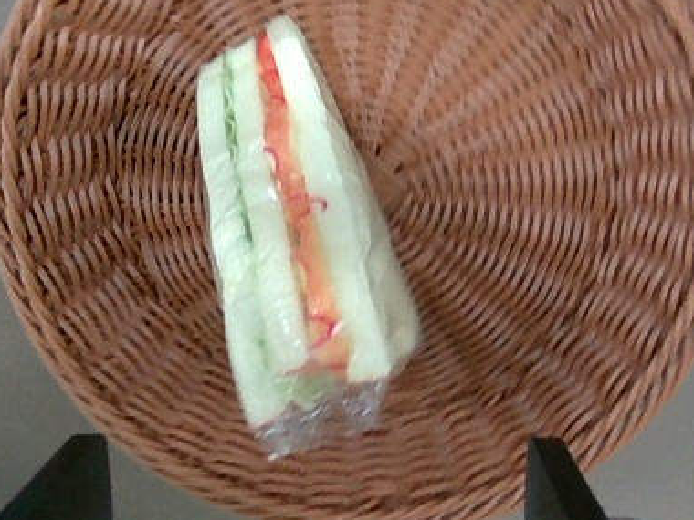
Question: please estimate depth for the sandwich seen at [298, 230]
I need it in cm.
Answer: Roughly 23.0 centimeters.

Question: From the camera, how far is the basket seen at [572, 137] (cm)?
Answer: Roughly 29.3 centimeters.

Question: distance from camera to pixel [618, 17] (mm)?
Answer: Roughly 258 millimeters.

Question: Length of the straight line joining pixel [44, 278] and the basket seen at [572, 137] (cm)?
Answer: Roughly 22.6 centimeters.

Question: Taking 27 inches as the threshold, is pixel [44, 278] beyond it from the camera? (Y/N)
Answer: N.

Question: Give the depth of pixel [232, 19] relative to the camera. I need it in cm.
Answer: Roughly 29.2 centimeters.

